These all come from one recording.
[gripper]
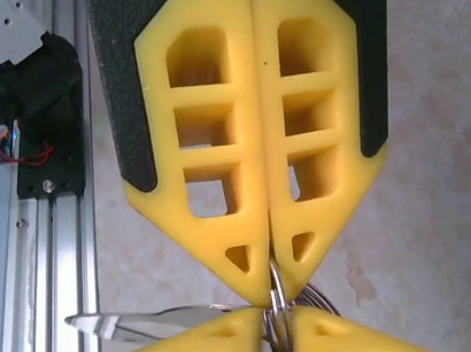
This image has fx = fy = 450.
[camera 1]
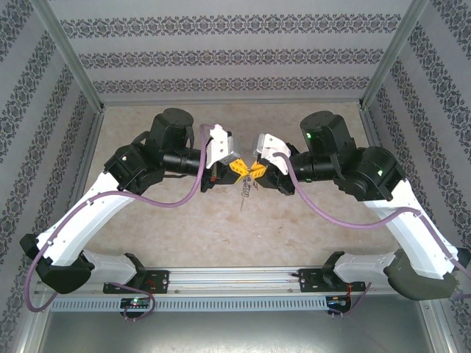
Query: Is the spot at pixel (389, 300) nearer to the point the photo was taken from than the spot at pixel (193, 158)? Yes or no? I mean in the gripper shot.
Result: no
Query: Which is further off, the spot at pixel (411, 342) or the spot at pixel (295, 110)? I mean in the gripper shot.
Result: My answer is the spot at pixel (411, 342).
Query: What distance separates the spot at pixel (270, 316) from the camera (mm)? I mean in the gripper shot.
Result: 92 mm from the camera.
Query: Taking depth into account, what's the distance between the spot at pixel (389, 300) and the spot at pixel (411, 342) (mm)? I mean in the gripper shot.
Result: ~46 mm
